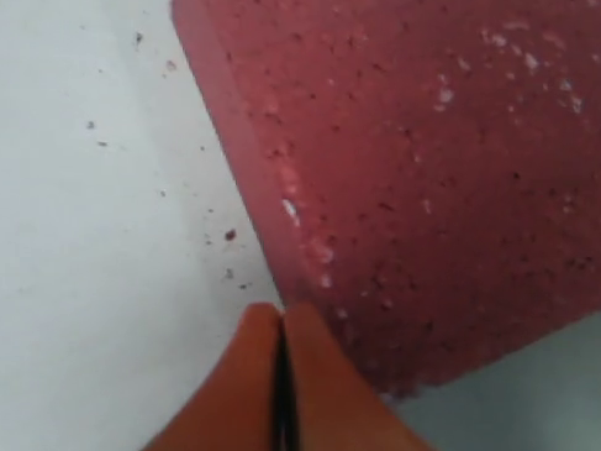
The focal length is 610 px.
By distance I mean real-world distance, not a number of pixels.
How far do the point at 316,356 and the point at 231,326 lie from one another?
0.08 m

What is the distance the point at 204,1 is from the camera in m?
0.13

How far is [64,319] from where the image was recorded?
0.16m

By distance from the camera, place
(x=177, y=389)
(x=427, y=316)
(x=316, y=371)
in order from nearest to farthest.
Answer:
(x=316, y=371), (x=427, y=316), (x=177, y=389)

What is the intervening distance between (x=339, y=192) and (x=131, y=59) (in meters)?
0.08

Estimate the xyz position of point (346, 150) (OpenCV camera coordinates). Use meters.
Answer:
(0.010, -0.016, 0.131)

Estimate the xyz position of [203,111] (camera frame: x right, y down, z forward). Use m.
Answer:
(-0.029, -0.033, 0.176)

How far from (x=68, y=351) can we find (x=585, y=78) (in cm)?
14.5

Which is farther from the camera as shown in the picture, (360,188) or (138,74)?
(138,74)

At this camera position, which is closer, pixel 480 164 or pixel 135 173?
pixel 480 164

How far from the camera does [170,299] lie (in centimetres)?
16.7

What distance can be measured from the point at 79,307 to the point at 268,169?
2.71 inches

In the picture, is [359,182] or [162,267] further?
[162,267]

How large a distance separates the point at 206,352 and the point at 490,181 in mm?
86

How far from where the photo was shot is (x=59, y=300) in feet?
0.53

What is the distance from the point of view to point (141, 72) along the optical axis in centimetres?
17.4

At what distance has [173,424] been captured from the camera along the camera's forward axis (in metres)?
0.08

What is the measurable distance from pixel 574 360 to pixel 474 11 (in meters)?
0.11

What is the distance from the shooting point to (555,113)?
0.14 m

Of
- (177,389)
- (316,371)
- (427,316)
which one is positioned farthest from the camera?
(177,389)

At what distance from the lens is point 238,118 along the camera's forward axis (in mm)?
138

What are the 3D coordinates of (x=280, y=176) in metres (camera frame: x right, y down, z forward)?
(-0.004, -0.011, 0.129)

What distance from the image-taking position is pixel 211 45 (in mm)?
138
